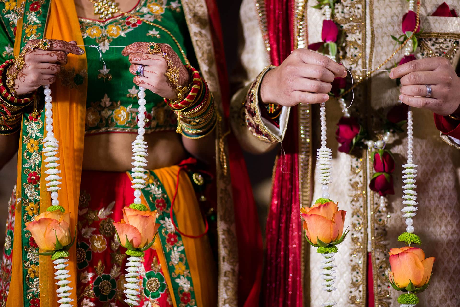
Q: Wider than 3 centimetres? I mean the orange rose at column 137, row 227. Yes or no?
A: Yes
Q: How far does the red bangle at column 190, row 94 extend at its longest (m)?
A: 0.071
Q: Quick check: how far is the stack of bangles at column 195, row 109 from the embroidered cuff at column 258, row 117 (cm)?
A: 11.5
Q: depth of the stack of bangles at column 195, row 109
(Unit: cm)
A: 115.7
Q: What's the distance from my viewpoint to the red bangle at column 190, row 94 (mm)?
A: 1133
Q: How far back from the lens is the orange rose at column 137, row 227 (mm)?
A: 1023
